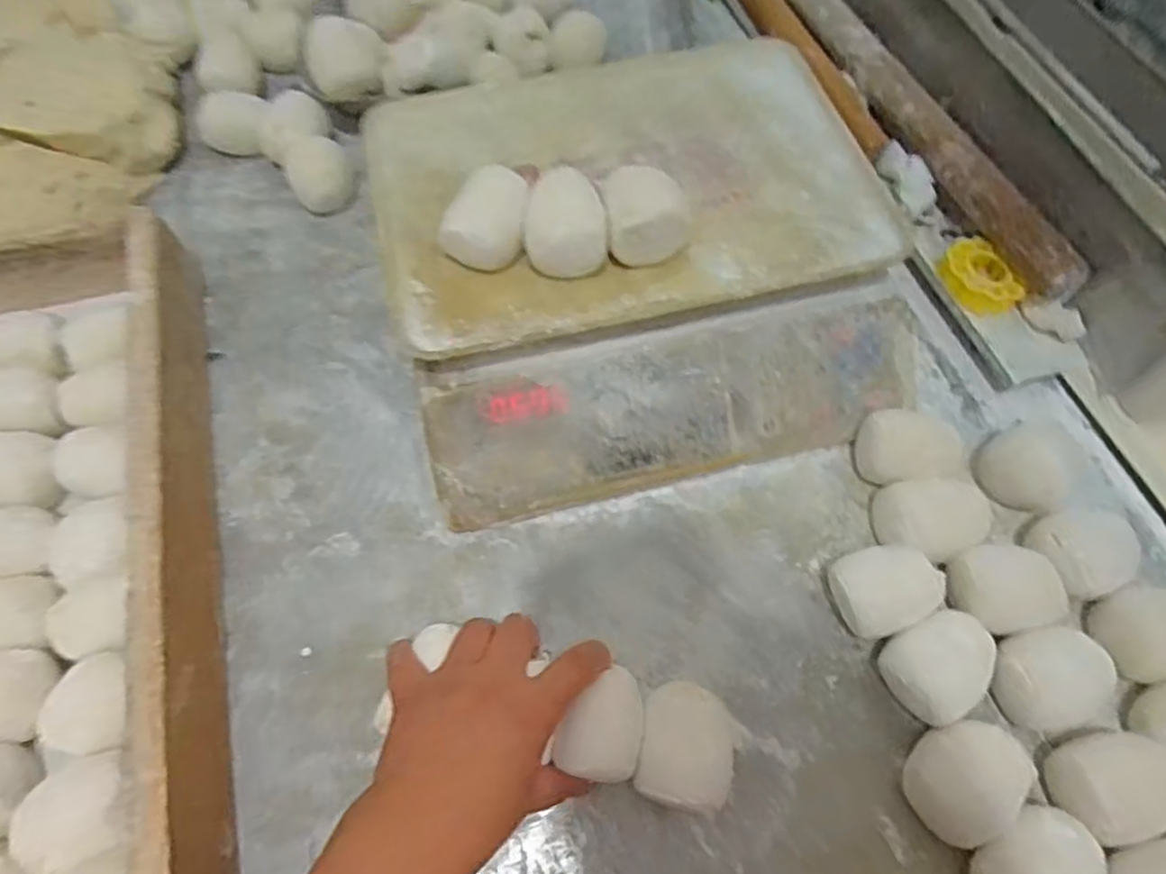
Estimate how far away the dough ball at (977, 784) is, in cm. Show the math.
Edge pixels: (1007, 731), (927, 828)
Physical span ≈ 6.8 cm
Apparent span = √((1007 − 927)² + (828 − 731)²) = 126 px
Focal length ≈ 720 px
Depth = focal length × physical span ÷ apparent span = 720 × 6.8 ÷ 126 = 38.9 cm
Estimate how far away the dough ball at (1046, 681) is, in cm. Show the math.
Edge pixels: (991, 684), (1117, 684)
Physical span ≈ 7.3 cm
Apparent span = 1117 − 991 = 126 px
Depth = focal length × physical span ÷ apparent span = 720 × 7.3 ÷ 126 = 41.7 cm
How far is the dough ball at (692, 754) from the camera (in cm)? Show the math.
Edge pixels: (686, 681), (686, 810)
Physical span ≈ 7.1 cm
Apparent span = 810 − 681 = 129 px
Depth = focal length × physical span ÷ apparent span = 720 × 7.1 ÷ 129 = 39.6 cm
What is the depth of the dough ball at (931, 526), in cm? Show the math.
Edge pixels: (869, 518), (993, 518)
Physical span ≈ 7.9 cm
Apparent span = 993 − 869 = 124 px
Depth = focal length × physical span ÷ apparent span = 720 × 7.9 ÷ 124 = 45.9 cm
